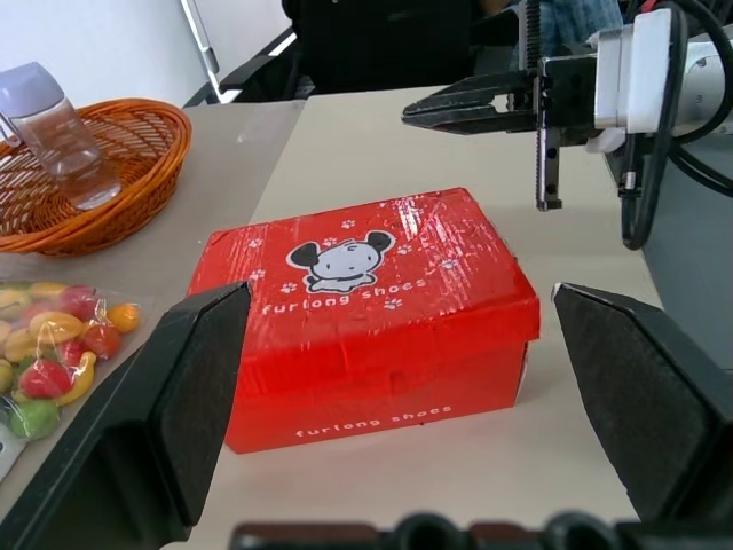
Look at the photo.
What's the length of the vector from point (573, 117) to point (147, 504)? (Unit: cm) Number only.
23.8

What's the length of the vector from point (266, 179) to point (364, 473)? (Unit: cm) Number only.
34.6

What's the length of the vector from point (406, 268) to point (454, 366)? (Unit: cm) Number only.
5.9

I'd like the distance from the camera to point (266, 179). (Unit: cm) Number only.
50.1

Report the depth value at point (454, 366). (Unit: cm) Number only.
24.2

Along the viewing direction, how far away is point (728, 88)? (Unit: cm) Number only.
20.7

